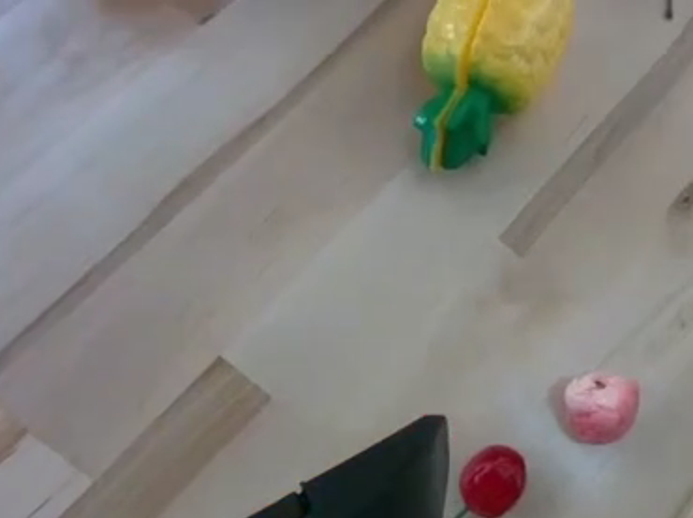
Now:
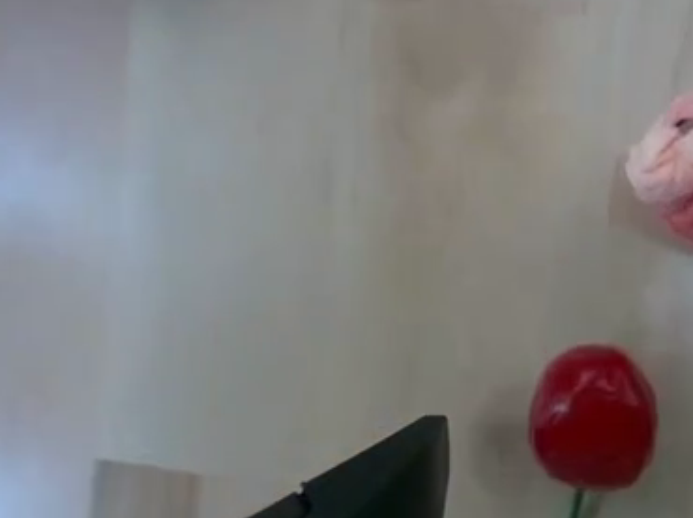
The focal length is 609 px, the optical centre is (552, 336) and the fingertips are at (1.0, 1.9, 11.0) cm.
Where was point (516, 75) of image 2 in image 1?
[542, 317]
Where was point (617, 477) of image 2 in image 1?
[491, 511]
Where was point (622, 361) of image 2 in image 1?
[520, 461]
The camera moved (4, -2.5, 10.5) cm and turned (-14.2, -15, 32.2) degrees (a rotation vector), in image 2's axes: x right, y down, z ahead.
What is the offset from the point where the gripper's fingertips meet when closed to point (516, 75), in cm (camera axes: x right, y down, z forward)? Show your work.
Match in image 1: (542, 317)
Lens distortion: small
Corrected for the turn = (542, 317) rotated by (14.2, 15, -32.2) degrees = (646, 129)
Parallax in x = 646 - 516 = 130 px
Pixels from centre = 646 - 552 = 94 px
Depth = (focal length * move right - pixels from centre * move ahead) / parallax = (609 * 4 - 94 * 10.5) / 130 = (2436 - 987) / 130 = 1449 / 130 = 11.1 cm
Right of the camera = (x - centre x) * depth / focal length = (516 - 552) * 11.1 / 609 = -0.7 cm
Down from the camera = (y - centre y) * depth / focal length = (75 - 336) * 11.1 / 609 = -4.8 cm
Offset = (right, down, depth) - fingertips = (-0.7, -4.8, 11.1) - (1.0, 1.9, 11.0) = (-1.7, -6.7, 0.1) cm
Between the fingers? no
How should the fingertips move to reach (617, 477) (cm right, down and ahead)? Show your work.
Match in image 1: (491, 511)
Lens distortion: small
Corrected for the turn = (491, 511) rotated by (14.2, 15, -32.2) degrees = (704, 326)
Parallax in y = 326 - 477 = -151 px
Pixels from centre = 326 - 336 = -10 px
Depth = (focal length * move down - pixels from centre * move ahead) / parallax = (609 * (-2.5) - (-10) * 10.5) / (-151) = (-1522.5 - (-105)) / (-151) = -1417.5 / (-151) = 9.4 cm
Right of the camera = (x - centre x) * depth / focal length = (617 - 552) * 9.4 / 609 = 1.0 cm
Down from the camera = (y - centre y) * depth / focal length = (477 - 336) * 9.4 / 609 = 2.2 cm
Offset = (right, down, depth) - fingertips = (1.0, 2.2, 9.4) - (1.0, 1.9, 11.0) = (0.0, 0.3, -1.6) cm
Between the fingers? yes
